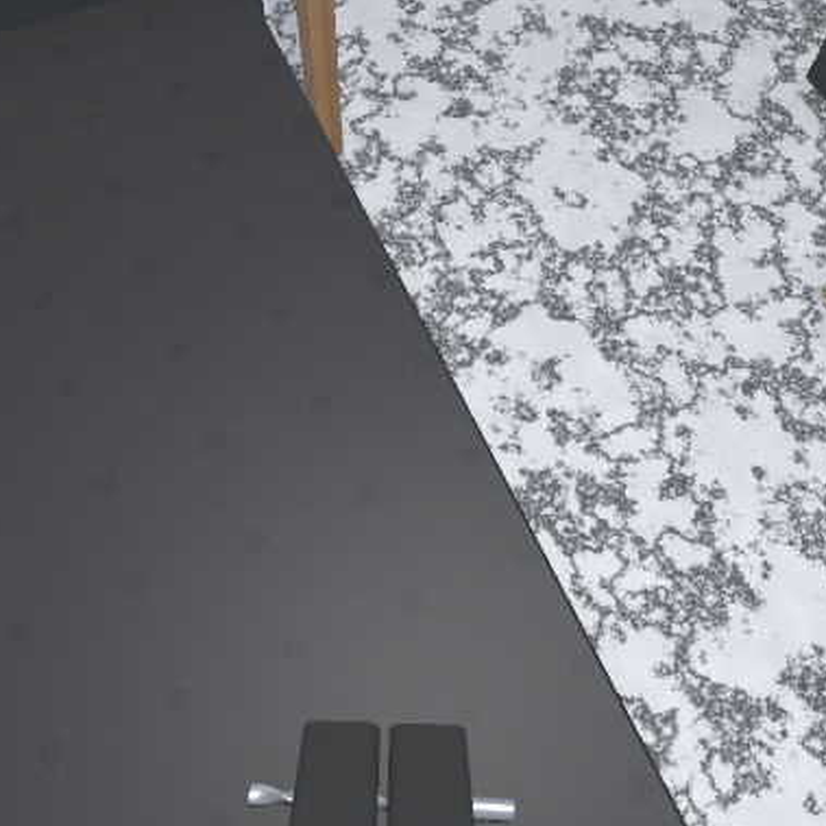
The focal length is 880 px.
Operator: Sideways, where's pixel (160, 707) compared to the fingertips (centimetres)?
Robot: left: 7.9
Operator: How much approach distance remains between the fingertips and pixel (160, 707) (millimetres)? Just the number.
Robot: 162
